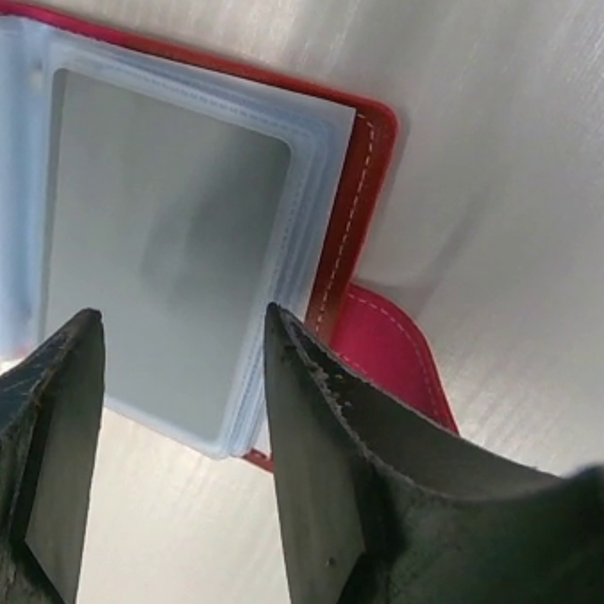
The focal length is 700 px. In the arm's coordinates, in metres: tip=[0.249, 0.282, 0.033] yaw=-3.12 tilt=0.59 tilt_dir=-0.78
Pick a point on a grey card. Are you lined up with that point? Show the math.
Grey card: pixel (168, 242)
Going straight down, the gripper lands at: (209, 292)
Gap right in the image ≈ -0.010 m
Gap up in the image ≈ 0.011 m
Image right, in the arm's axes = (cos(yaw), sin(yaw)) = (cos(-3.12), sin(-3.12)) = (-1.000, -0.022)
Image up, in the arm's axes = (-sin(yaw), cos(yaw)) = (0.022, -1.000)
Move = gap right × image right + gap up × image up = -0.010 × (-1.000, -0.022) + 0.011 × (0.022, -1.000) = (0.010, -0.011) m
Target = tip + move = (0.249, 0.282) + (0.010, -0.011) = (0.259, 0.271) m
Length of the move = √(0.010² + (-0.011)²) = 0.015 m
Lined up (within 0.02 m)? 0.015 < 0.02, so yes
